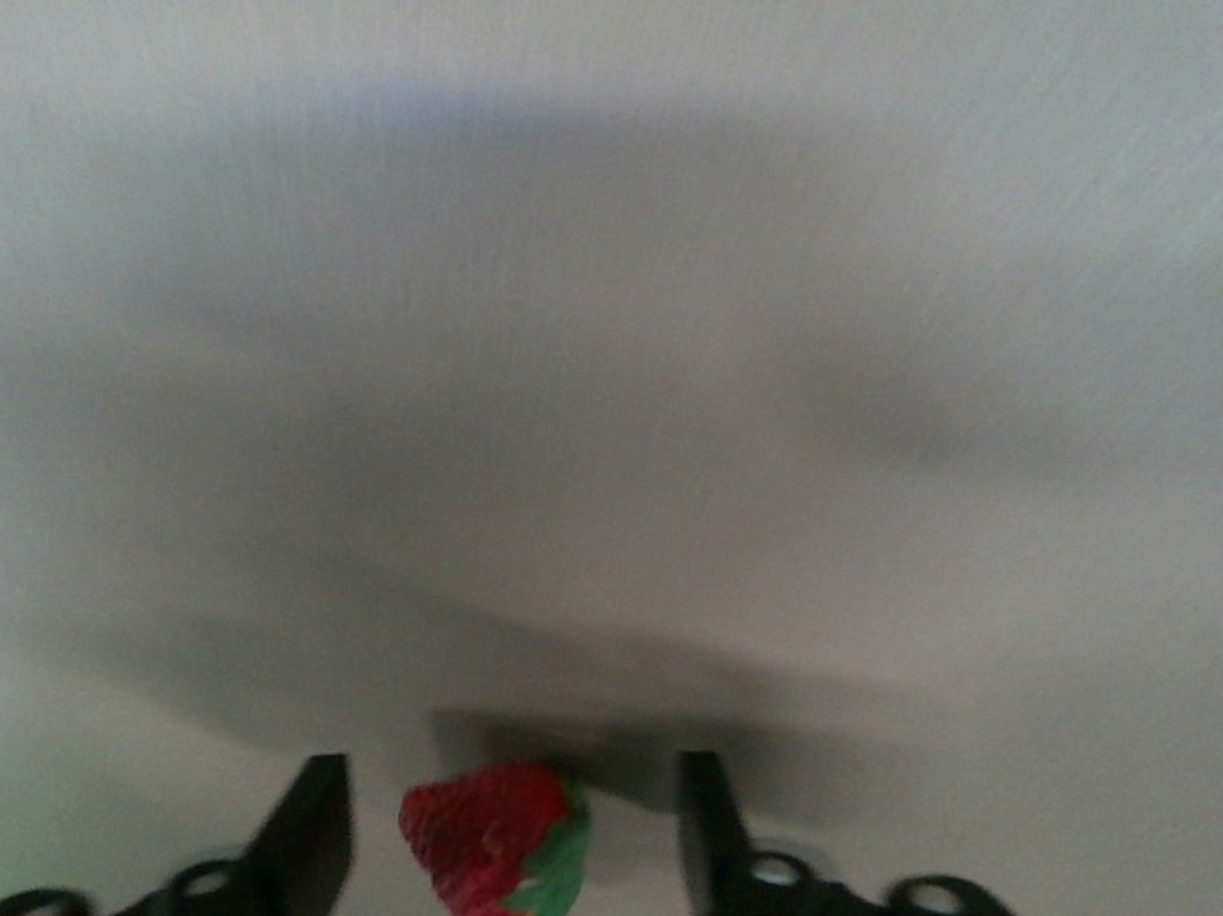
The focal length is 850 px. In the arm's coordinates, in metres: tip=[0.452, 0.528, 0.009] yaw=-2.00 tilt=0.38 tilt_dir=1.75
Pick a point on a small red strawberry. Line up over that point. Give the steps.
Small red strawberry: pixel (499, 836)
Spot straight below the gripper: (513, 788)
Offset right in the image: about 0.005 m
Offset up in the image: about 0.007 m, ignoring height (the point only appears below the landing spot because of the viewpoint)
Image right, in the arm's axes = (cos(yaw), sin(yaw)) = (cos(-2.00), sin(-2.00)) = (-0.416, -0.909)
Image up, in the arm's axes = (-sin(yaw), cos(yaw)) = (0.909, -0.416)
Move = offset right * image right + offset up * image up = 0.005 * (-0.416, -0.909) + 0.007 * (0.909, -0.416) = (0.004, -0.007) m
Goal = tip + move = (0.452, 0.528) + (0.004, -0.007) = (0.456, 0.521) m
Length of the move = sqrt(0.004^2 + (-0.007)^2) = 0.008 m
Lined up before the move (within 0.02 m)? 0.008 < 0.02, so yes
